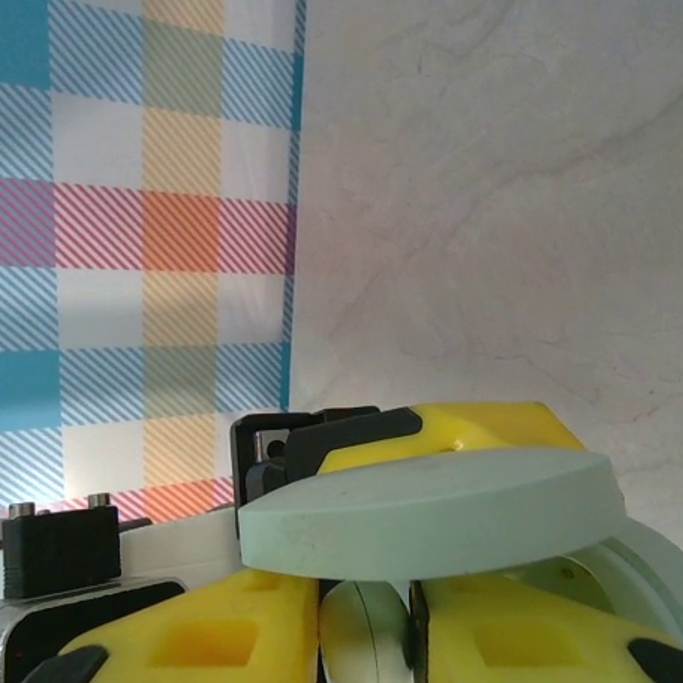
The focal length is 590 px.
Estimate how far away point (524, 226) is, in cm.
38.3
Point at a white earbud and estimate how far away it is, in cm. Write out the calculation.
Location: (363, 617)
Edge pixels: (322, 653), (403, 645)
Apparent span = sqrt((403 - 322)**2 + (653 - 645)**2) = 81 px
Real span ~ 1.2 cm
Distance from the camera = focal length * real span / apparent span = 590 * 1.2 / 81 = 8.7 cm
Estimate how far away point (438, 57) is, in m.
0.448
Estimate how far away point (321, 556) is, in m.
0.069
